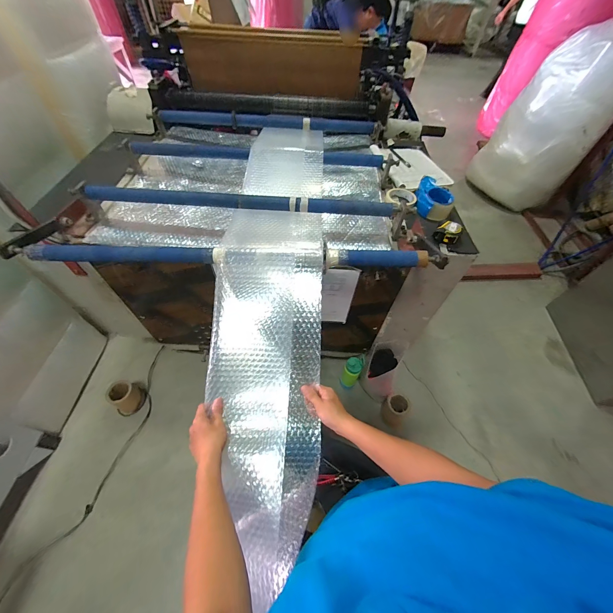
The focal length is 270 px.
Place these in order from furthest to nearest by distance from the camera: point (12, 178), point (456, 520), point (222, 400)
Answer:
point (12, 178) > point (222, 400) > point (456, 520)

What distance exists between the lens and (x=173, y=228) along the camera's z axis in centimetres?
76.8

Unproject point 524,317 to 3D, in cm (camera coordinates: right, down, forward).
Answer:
(125.0, 6.1, 153.9)

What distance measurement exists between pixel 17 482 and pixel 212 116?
1.56 m

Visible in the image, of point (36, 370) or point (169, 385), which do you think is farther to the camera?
point (169, 385)

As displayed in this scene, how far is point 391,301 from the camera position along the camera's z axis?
920 millimetres

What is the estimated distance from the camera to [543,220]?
2.03 m

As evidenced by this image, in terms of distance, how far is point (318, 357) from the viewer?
22.12 inches

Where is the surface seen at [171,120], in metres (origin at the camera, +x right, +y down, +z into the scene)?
(-0.535, -0.741, 1.067)

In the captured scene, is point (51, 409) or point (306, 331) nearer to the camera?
point (306, 331)

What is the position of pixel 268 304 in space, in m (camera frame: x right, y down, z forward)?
(-0.082, -0.005, 0.577)

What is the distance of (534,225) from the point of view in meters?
2.11

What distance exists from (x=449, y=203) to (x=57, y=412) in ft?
5.51

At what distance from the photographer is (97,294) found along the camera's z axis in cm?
125.9

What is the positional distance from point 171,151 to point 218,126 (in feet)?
0.73

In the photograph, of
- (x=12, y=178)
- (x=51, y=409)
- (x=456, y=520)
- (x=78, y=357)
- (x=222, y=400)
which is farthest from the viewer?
(x=78, y=357)

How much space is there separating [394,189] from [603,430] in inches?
59.59

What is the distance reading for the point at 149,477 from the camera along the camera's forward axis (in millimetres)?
1130

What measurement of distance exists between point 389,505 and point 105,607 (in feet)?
3.98

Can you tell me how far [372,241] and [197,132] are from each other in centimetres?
90.8

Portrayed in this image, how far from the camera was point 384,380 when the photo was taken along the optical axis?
3.874 ft

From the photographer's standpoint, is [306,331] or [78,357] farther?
[78,357]

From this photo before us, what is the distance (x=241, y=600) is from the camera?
311 millimetres
